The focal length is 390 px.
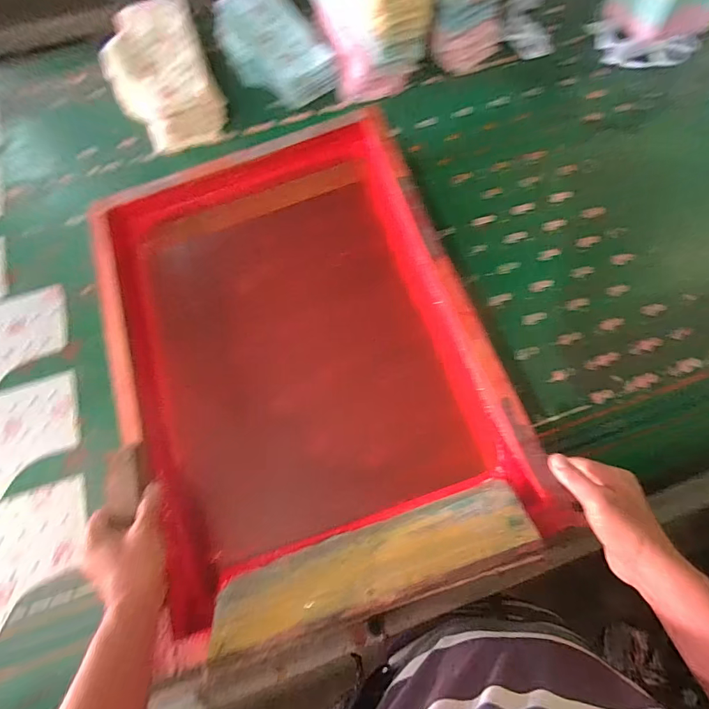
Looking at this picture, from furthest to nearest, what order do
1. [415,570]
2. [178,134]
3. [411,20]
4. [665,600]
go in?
[178,134]
[411,20]
[415,570]
[665,600]

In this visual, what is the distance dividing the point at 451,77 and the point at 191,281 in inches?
27.39

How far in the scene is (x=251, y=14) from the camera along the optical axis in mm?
847

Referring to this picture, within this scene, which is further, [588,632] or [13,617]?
[588,632]

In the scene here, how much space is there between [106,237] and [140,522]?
1.563ft

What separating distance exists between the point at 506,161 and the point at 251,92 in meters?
0.54

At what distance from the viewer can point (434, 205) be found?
0.72m

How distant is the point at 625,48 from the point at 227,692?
1319mm

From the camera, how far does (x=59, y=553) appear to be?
570 millimetres

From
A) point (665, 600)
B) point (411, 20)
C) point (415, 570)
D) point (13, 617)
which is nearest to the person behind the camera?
point (665, 600)

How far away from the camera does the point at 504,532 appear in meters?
0.43

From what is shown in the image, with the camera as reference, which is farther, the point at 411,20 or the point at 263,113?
the point at 263,113

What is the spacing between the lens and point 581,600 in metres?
0.78

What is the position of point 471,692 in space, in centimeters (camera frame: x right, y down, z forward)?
(9.6, 27.5, 31.0)

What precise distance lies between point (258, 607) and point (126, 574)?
153 millimetres

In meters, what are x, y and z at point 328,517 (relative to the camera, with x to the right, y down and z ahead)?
(-0.033, 0.224, 0.539)

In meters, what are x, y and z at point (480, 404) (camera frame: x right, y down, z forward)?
(0.179, 0.071, 0.538)

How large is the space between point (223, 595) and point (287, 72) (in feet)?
3.04

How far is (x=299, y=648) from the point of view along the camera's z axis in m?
0.48

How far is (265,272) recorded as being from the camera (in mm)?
654

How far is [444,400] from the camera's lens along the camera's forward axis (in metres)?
0.56

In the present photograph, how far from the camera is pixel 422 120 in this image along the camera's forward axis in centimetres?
80.5

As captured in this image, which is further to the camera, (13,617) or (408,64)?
(408,64)
